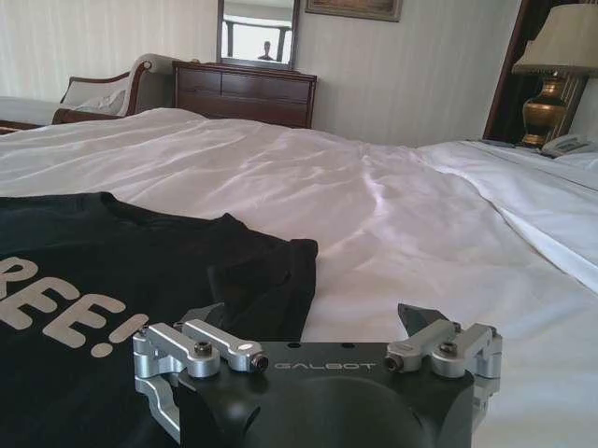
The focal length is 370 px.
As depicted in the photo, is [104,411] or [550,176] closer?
[104,411]

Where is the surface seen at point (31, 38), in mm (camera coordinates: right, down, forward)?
(-2431, -1743, 3368)

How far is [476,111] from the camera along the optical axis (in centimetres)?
326.2

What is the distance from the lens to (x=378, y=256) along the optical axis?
1.540ft

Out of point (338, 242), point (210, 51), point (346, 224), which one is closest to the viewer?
point (338, 242)

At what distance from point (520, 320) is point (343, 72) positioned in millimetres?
3282

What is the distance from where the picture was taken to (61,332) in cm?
26.8

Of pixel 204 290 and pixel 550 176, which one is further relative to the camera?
pixel 550 176

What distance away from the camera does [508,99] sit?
10.075 feet

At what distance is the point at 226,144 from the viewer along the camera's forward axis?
97.5 cm

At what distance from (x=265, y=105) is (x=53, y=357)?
291.3cm

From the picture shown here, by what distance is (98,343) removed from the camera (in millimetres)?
270

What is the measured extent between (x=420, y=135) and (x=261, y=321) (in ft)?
11.30

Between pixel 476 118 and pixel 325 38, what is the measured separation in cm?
152.3

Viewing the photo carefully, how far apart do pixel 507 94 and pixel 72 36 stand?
3.89 metres

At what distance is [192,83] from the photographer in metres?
2.96

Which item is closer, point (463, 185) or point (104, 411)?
point (104, 411)

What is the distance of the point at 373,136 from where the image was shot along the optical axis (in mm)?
3436

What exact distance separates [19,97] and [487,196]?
4343 millimetres

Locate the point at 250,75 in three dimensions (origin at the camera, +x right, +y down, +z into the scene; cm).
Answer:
(-34.5, -120.1, 289.0)

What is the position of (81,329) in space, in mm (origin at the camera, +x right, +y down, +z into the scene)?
(-162, 78, 277)

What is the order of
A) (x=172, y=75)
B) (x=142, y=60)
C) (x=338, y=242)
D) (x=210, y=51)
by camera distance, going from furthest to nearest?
(x=210, y=51) → (x=172, y=75) → (x=142, y=60) → (x=338, y=242)

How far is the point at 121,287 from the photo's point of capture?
33.0 centimetres
